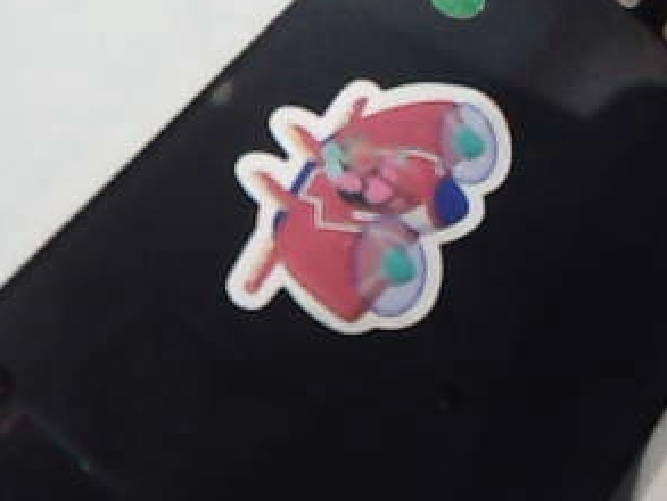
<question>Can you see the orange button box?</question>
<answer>No.</answer>
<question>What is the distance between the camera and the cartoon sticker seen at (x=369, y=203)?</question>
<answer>14.8 cm.</answer>
